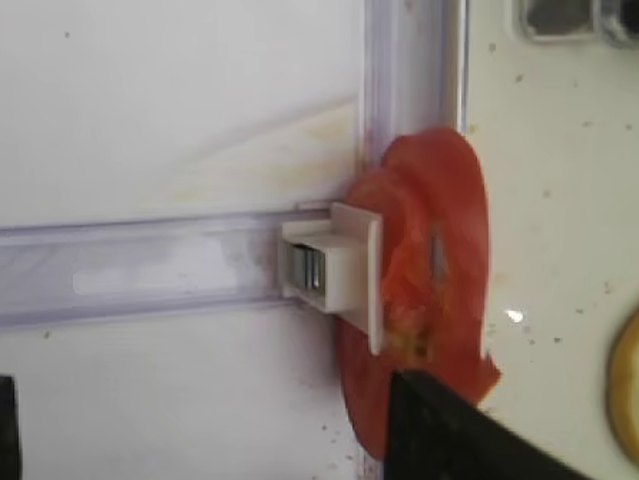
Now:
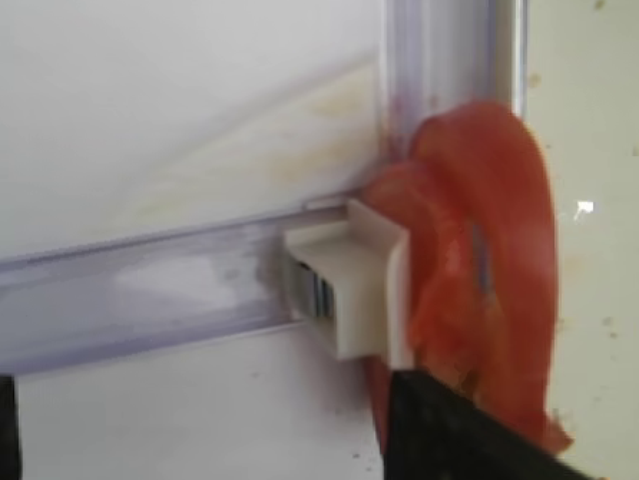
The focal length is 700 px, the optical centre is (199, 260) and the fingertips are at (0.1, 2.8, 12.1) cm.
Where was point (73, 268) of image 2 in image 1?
[114, 236]
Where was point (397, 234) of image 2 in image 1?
[373, 217]
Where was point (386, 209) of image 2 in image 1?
[363, 204]
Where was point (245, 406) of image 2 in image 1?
[238, 371]
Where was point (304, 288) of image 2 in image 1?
[295, 267]
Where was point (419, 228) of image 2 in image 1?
[391, 211]
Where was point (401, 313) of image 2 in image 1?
[376, 275]
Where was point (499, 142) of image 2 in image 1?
[451, 153]
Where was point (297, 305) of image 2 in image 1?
[288, 283]
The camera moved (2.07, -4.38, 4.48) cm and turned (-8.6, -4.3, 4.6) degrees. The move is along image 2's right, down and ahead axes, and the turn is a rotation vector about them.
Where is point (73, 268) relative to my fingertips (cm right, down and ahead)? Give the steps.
Same point in image 1: (114, 236)
Lens distortion: small
With the camera's turn undone = (114, 236) rotated by (8.6, 4.3, -4.6) degrees = (160, 135)
Disparity in y = 135 - 268 = -133 px
Pixels from centre = 135 - 260 = -125 px
Depth = (focal length · move down - pixels from centre · move ahead) / disparity = (700 · (-4.38) - (-125) · 4.48) / (-133) = (-3066 - (-560)) / (-133) = -2506 / (-133) = 18.8 cm
Right of the camera = (x - centre x) · depth / focal length = (73 - 199) · 18.8 / 700 = -3.4 cm
Down from the camera = (y - centre y) · depth / focal length = (268 - 260) · 18.8 / 700 = 0.2 cm
From the fingertips = (right, down, depth) - fingertips = (-3.4, 0.2, 18.8) - (0.1, 2.8, 12.1) = (-3.5, -2.6, 6.7) cm
Is that point where the fingertips would close? no
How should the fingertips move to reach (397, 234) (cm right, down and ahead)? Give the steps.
Same point in image 1: (373, 217)
Lens distortion: small
With the camera's turn undone = (373, 217) rotated by (8.6, 4.3, -4.6) degrees = (426, 91)
Disparity in y = 91 - 234 = -143 px
Pixels from centre = 91 - 260 = -169 px
Depth = (focal length · move down - pixels from centre · move ahead) / disparity = (700 · (-4.38) - (-169) · 4.48) / (-143) = (-3066 - (-757.12)) / (-143) = -2308.88 / (-143) = 16.1 cm
Right of the camera = (x - centre x) · depth / focal length = (397 - 199) · 16.1 / 700 = 4.6 cm
Down from the camera = (y - centre y) · depth / focal length = (234 - 260) · 16.1 / 700 = -0.6 cm
From the fingertips = (right, down, depth) - fingertips = (4.6, -0.6, 16.1) - (0.1, 2.8, 12.1) = (4.5, -3.4, 4.0) cm
Is that point where the fingertips would close? no
